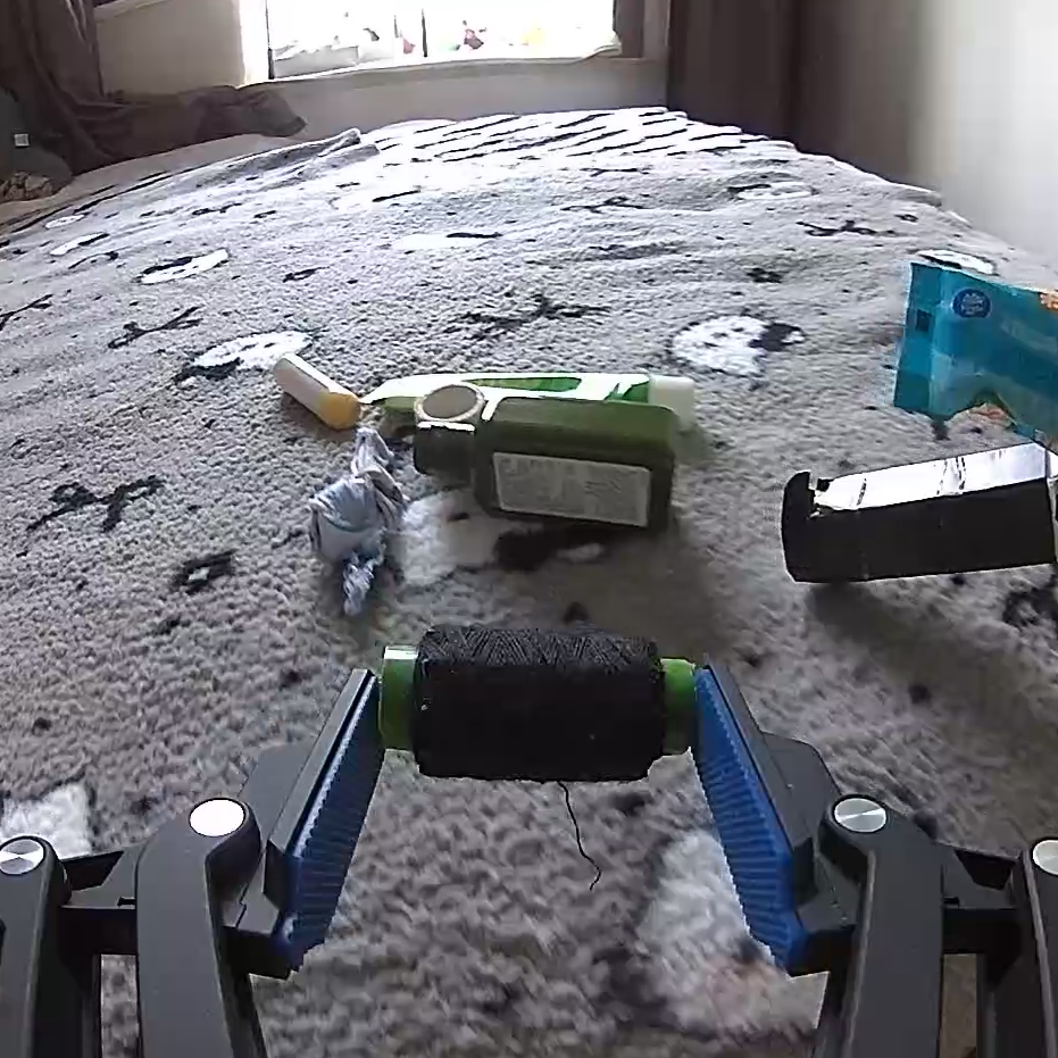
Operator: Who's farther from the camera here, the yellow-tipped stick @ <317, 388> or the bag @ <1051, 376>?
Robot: The yellow-tipped stick is the farther one.
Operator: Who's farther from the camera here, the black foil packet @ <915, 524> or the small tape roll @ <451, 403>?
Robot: The small tape roll is the farther one.
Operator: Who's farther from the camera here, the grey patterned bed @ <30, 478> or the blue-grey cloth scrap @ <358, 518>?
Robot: The grey patterned bed is the farther one.
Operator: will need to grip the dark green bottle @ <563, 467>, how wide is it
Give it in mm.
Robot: It measures about 48 mm.
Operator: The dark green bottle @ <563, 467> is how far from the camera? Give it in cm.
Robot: It's about 26.4 cm away.
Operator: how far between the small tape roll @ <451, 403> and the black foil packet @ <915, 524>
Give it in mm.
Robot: I get 207 mm.
